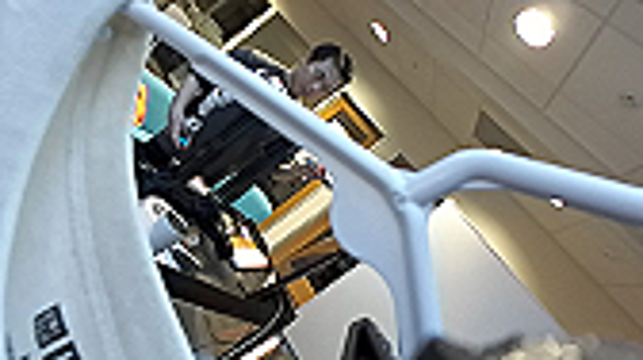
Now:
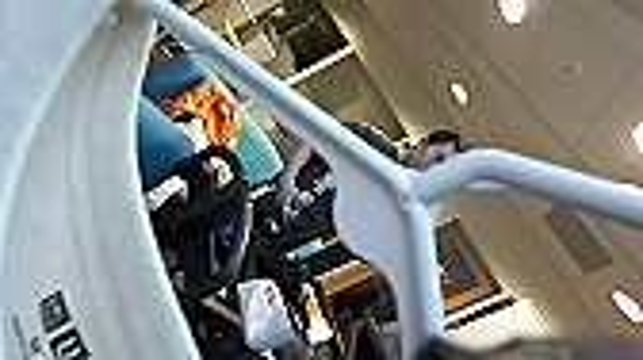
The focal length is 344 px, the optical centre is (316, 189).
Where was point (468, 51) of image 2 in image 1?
out of view
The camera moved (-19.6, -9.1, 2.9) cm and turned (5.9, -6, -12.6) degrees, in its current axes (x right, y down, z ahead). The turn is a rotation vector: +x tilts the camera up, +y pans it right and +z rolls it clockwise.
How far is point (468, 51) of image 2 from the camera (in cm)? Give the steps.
Match in image 1: out of view, so can't triangulate
Depth ≈ 319.9 cm
